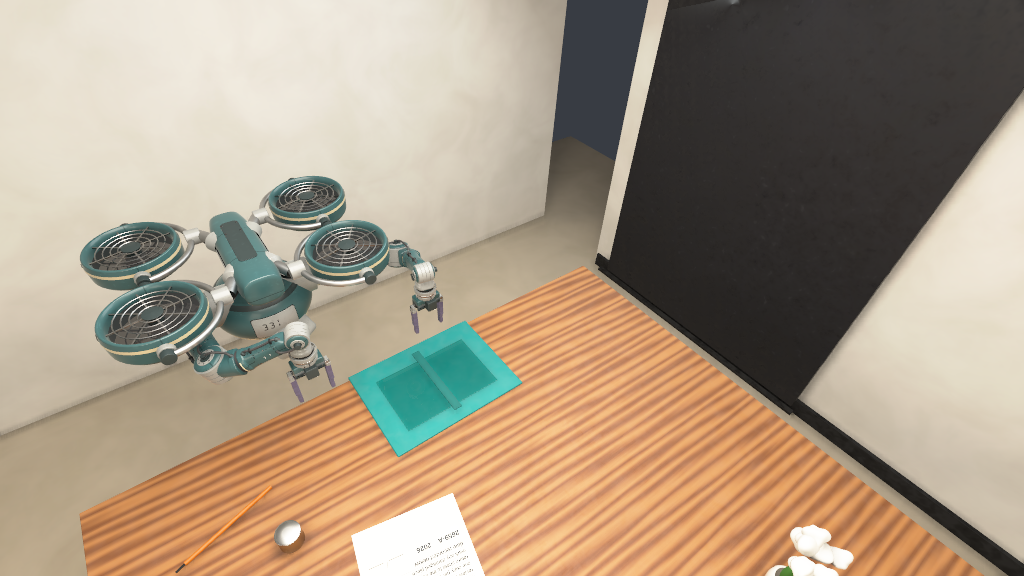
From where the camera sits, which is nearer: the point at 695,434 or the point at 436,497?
the point at 436,497

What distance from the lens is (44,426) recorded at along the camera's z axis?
2.416 m

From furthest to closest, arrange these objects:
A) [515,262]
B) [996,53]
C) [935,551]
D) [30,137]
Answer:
[515,262] > [30,137] > [996,53] > [935,551]

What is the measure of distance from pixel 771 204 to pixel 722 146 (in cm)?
36.0

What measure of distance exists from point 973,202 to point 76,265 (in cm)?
354.6

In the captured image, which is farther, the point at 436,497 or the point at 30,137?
the point at 30,137

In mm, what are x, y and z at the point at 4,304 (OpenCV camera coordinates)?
(-2123, 69, 2081)

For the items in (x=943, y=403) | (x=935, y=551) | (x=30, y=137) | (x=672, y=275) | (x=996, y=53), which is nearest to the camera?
(x=935, y=551)

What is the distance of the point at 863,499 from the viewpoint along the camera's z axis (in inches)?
60.54

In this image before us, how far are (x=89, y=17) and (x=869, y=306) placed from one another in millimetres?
3245

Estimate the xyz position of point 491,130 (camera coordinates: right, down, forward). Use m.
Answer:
(-0.130, -0.998, 3.153)

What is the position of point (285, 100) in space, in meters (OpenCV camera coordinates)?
(-1.049, -0.869, 2.305)

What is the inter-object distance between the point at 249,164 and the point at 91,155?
57.8 cm

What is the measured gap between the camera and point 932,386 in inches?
82.15

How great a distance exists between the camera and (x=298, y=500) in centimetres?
145.5

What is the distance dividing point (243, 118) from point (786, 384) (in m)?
2.965

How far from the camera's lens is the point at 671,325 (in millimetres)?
3121

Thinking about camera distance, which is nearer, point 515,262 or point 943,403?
point 943,403

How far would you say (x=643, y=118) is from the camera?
2699mm

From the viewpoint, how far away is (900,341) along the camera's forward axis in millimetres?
2120

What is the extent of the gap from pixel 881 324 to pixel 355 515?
223.1cm

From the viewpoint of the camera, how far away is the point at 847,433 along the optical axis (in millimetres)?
2485

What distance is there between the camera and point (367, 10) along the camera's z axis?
7.554 feet
